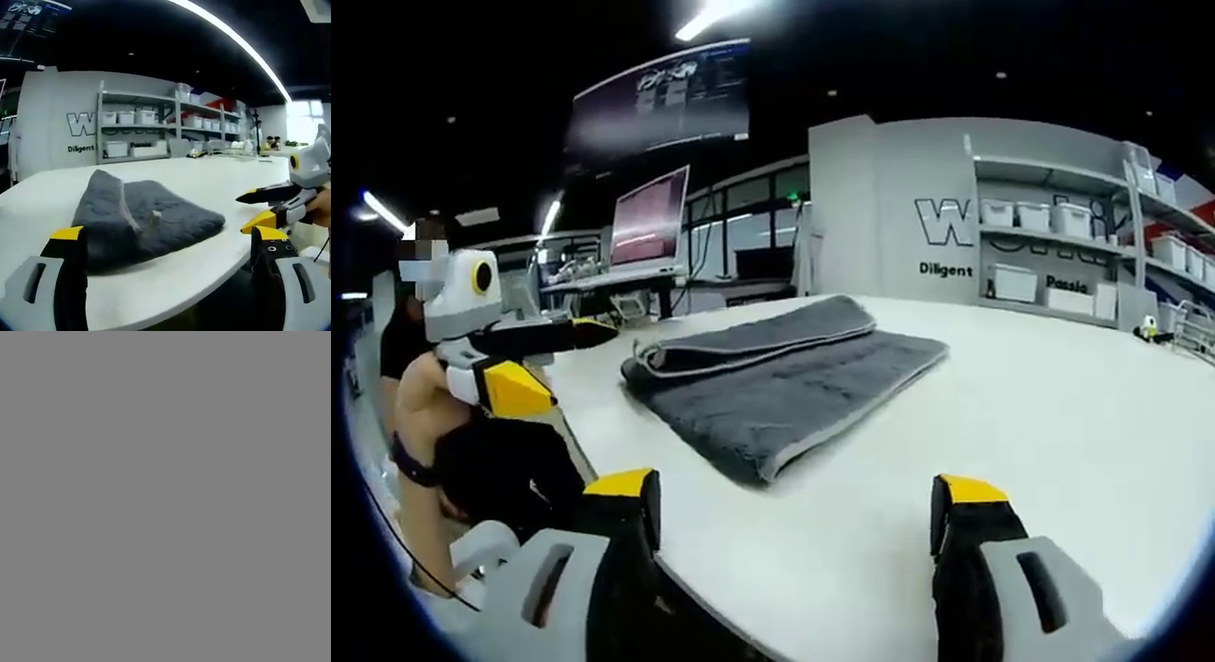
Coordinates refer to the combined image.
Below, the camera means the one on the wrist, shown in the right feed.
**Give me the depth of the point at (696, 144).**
Roughly 0.53 metres from the viewpoint.

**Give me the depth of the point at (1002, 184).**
Roughly 1.84 metres from the viewpoint.

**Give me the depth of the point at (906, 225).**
Roughly 2.56 metres from the viewpoint.

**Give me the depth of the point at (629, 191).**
Roughly 0.67 metres from the viewpoint.

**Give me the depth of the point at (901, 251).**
Roughly 2.67 metres from the viewpoint.

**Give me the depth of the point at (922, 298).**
Roughly 2.65 metres from the viewpoint.

